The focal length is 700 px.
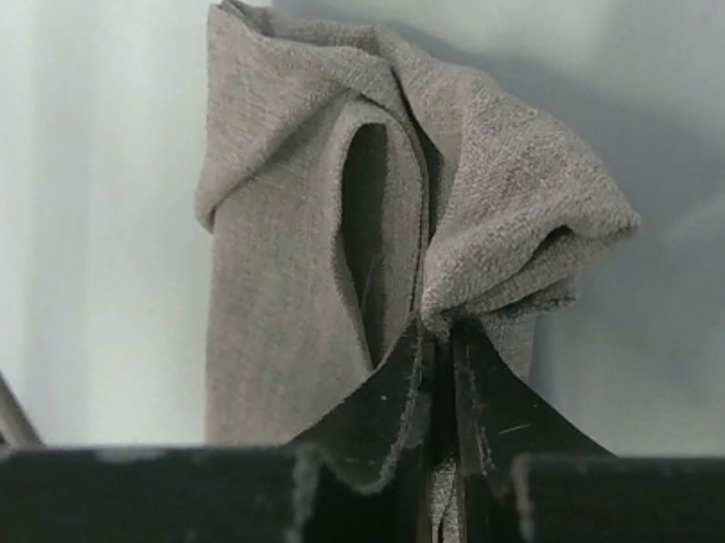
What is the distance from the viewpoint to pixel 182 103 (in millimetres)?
275

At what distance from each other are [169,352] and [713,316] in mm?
244

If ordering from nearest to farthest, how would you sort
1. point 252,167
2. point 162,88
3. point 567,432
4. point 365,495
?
point 365,495 < point 567,432 < point 252,167 < point 162,88

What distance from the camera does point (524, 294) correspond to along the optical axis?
0.134 meters

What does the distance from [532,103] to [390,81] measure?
34 millimetres

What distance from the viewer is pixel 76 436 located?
0.429 meters

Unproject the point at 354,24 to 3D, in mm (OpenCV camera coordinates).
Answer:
(-2, -65, 181)

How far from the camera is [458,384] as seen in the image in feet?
0.333

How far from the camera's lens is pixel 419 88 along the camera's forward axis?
159 mm

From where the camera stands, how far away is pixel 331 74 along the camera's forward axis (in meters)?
0.167

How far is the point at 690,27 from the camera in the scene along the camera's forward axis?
12.7 cm

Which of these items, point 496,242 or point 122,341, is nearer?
point 496,242

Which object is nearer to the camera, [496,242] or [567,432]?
[567,432]

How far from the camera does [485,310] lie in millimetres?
138

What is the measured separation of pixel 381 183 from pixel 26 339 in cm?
36.4

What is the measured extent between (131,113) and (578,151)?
9.21 inches

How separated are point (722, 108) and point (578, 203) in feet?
0.121

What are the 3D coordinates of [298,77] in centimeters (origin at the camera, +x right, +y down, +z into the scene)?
(-1.6, -4.9, 17.4)

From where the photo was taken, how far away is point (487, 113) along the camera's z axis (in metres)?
0.140

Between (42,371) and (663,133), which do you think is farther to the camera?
(42,371)

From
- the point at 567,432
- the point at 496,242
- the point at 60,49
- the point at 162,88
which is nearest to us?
the point at 567,432

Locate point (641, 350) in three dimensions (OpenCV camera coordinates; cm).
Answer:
(6.2, 1.7, 14.9)

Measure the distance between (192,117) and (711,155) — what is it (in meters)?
0.198
